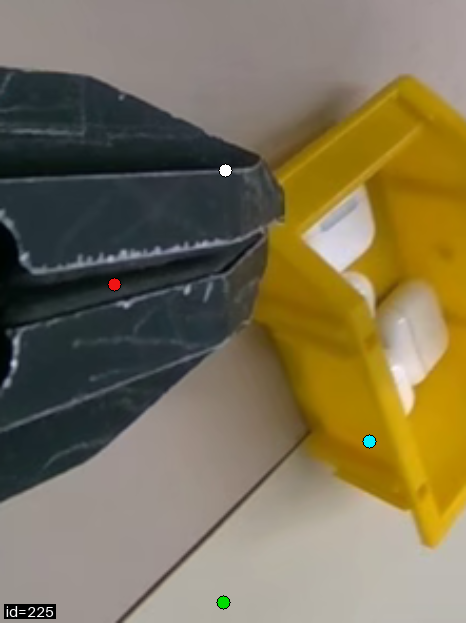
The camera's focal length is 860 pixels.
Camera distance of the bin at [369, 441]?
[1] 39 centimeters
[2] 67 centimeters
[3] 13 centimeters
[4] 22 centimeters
1

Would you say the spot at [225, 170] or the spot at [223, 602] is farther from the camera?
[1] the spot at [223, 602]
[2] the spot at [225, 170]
1

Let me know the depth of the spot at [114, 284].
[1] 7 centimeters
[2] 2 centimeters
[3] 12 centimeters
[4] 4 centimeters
1

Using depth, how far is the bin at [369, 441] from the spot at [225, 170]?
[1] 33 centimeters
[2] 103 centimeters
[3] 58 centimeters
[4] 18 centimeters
1

